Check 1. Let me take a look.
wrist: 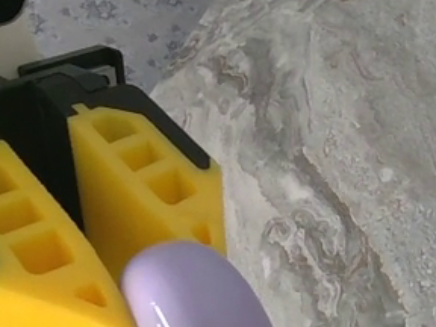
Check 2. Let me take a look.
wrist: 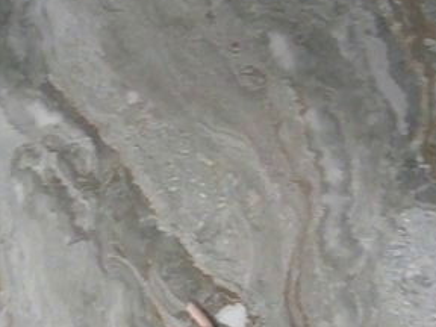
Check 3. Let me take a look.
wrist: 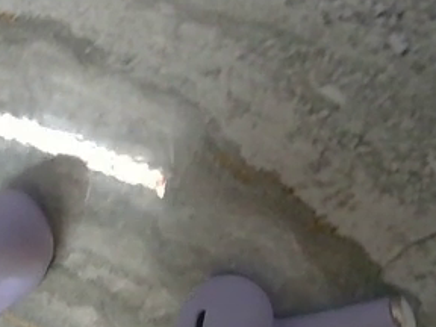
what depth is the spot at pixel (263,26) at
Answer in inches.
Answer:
2.8 inches
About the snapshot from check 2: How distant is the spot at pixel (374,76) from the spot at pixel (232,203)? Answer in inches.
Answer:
4.7 inches
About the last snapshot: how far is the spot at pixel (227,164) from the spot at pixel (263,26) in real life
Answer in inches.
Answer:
0.8 inches
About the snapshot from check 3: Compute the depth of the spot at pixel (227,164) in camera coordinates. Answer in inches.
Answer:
3.2 inches
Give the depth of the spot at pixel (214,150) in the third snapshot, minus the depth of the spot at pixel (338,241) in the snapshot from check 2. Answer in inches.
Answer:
-10.6 inches
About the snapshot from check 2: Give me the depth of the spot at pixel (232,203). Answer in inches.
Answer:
15.1 inches
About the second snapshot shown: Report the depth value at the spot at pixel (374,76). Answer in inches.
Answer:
14.8 inches
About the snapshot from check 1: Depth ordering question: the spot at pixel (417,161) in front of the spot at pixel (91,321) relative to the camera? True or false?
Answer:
False
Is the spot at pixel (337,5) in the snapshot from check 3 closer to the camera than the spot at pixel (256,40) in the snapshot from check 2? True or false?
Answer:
True
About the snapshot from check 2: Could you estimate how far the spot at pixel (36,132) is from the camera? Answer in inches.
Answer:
18.2 inches
